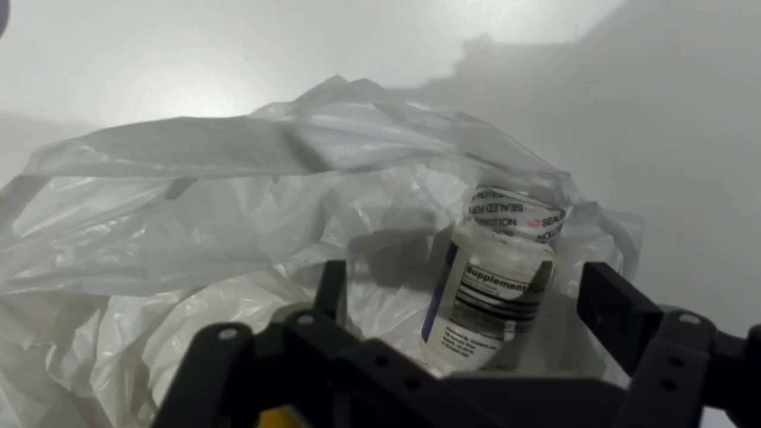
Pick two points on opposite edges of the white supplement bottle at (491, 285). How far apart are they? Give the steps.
Actual size ≈ 4.2 cm
Opposite edges: (443, 270), (541, 302)
Apparent size = √((541 − 443)² + (302 − 270)²) = 103 px
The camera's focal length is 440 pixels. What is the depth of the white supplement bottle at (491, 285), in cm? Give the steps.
Depth = focal length × actual size ÷ apparent size = 440 × 4.2 ÷ 103 = 17.9 cm
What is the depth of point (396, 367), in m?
0.089
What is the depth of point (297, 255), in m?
0.189
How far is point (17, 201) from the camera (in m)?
0.172
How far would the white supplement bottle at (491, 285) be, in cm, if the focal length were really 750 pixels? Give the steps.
Depth = focal length × actual size ÷ apparent size = 750 × 4.2 ÷ 103 = 30.6 cm
